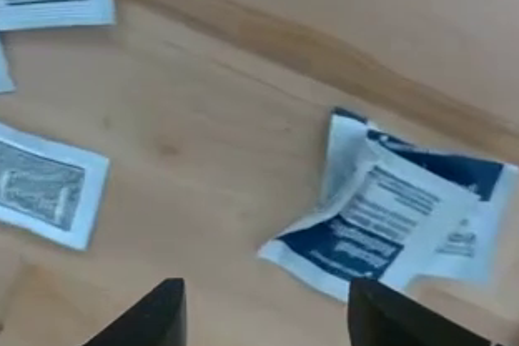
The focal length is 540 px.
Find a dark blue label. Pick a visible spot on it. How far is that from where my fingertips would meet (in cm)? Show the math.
Where the fingertips would meet: pixel (281, 310), depth ≈ 10.9 cm
Dark blue label: pixel (348, 252), depth ≈ 16.4 cm
Ahead = object depth - fingertip depth = 16.4 - 10.9 = 5.5 cm
Right of the fingertips ≈ 2.6 cm
Down from the fingertips ≈ -0.8 cm
Straight-line distance = √(ahead² + right² + down²) = √(5.5² + 2.6² + (-0.8)²) = 6.1 cm
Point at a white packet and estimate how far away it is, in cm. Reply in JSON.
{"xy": [15, 177], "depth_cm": 16.7}
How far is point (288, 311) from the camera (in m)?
0.176
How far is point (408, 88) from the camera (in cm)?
14.8
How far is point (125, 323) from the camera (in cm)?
8.3
